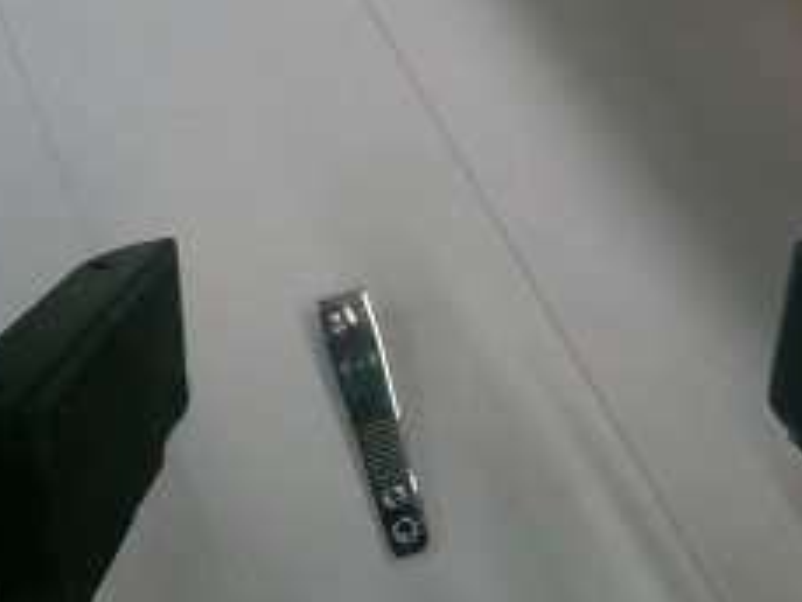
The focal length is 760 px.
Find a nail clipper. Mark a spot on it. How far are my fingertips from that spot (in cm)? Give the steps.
Where the fingertips would meet: pixel (468, 288), depth: about 11.2 cm
Nail clipper: pixel (372, 418), depth: about 16.5 cm
Forward = object depth - fingertip depth = 16.5 - 11.2 = 5.3 cm
Right of the fingertips: about -1.7 cm
Down from the fingertips: about 3.1 cm
Total distance = sqrt(forward^2 + right^2 + down^2) = sqrt(5.3^2 + (-1.7)^2 + 3.1^2) = 6.4 cm
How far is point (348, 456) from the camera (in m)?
0.171
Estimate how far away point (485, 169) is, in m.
0.195
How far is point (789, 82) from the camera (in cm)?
20.3
